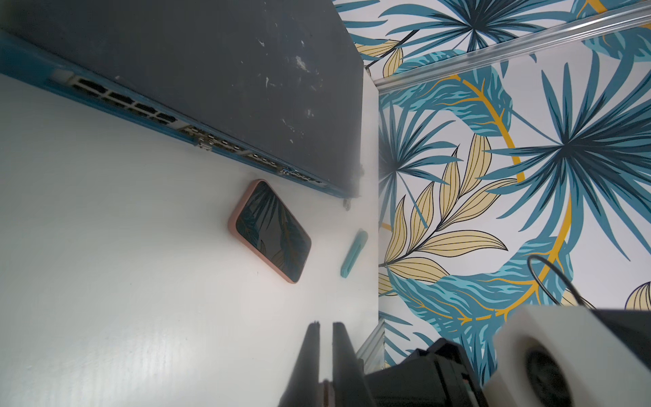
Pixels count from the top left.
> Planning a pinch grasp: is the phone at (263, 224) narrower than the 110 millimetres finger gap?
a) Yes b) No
a) Yes
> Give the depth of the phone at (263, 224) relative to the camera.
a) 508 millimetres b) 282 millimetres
b) 282 millimetres
